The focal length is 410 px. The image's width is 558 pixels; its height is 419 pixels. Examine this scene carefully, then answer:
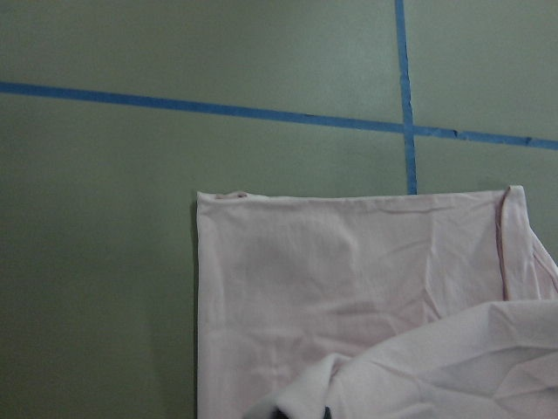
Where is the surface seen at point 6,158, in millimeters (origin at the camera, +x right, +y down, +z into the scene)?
(-222, -44, 329)

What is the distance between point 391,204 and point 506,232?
11.2 cm

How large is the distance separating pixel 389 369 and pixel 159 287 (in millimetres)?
184

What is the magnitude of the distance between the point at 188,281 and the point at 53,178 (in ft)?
0.46

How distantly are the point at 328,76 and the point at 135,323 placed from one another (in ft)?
0.91

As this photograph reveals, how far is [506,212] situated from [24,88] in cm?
44.4

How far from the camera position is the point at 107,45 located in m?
0.37

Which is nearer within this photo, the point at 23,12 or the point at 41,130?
the point at 41,130

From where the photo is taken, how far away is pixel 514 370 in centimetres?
33.4

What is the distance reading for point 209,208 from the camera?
1.114ft

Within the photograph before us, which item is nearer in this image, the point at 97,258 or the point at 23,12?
the point at 97,258

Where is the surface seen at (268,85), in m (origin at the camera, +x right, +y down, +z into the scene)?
(-0.011, -0.118, 0.379)

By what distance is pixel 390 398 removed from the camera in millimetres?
286

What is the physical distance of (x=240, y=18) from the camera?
39.5cm

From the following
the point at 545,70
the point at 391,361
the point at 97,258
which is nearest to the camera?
the point at 391,361

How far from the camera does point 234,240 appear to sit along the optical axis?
0.34 meters

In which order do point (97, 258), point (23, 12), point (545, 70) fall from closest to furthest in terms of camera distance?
point (97, 258), point (23, 12), point (545, 70)

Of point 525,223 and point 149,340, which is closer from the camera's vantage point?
point 149,340

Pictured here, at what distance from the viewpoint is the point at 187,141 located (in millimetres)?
353

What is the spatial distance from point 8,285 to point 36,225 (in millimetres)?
49

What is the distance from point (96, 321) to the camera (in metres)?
0.31

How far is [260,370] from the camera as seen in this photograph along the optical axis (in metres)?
0.31

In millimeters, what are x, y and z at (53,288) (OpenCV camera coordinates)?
(-172, 58, 308)
